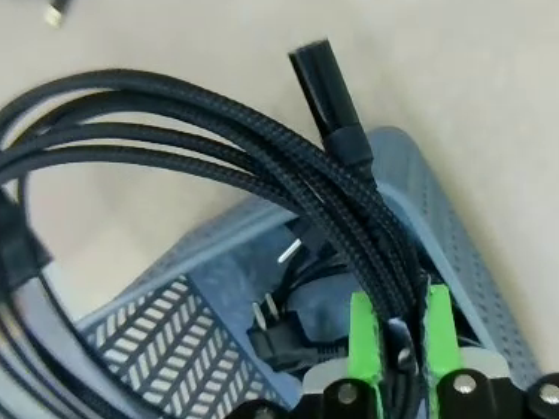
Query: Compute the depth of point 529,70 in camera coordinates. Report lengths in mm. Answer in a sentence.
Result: The distance from the camera to point 529,70 is 291 millimeters.
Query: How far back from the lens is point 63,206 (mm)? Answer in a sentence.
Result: Point 63,206 has a depth from the camera of 427 millimeters.
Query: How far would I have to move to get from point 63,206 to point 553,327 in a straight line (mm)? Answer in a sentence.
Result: distance from point 63,206 to point 553,327 is roughly 395 millimeters
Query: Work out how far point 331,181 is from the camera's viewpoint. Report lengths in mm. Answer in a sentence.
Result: Measured from the camera, point 331,181 is 139 millimeters away.
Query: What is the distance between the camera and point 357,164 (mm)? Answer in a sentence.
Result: Point 357,164 lies at roughly 141 millimeters from the camera.
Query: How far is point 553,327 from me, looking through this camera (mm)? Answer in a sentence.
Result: The camera is separated from point 553,327 by 352 millimeters.
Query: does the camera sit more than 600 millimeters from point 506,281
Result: no
